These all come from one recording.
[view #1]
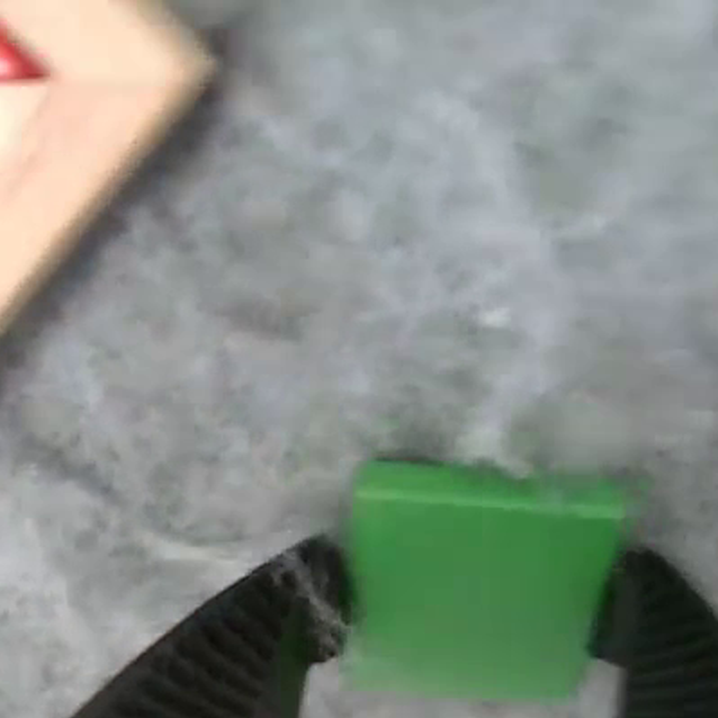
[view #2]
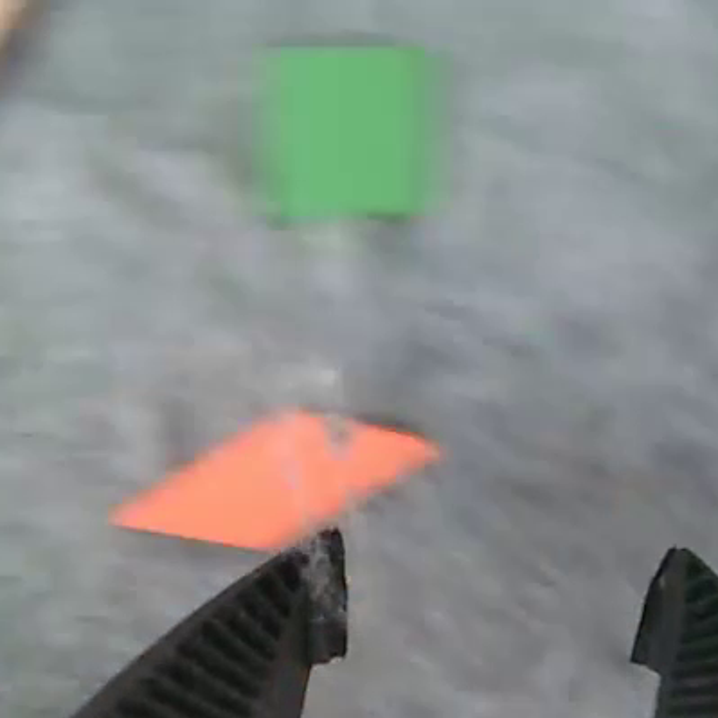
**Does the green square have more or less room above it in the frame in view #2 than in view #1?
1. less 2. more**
1

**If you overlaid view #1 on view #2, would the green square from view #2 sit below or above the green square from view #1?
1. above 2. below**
1

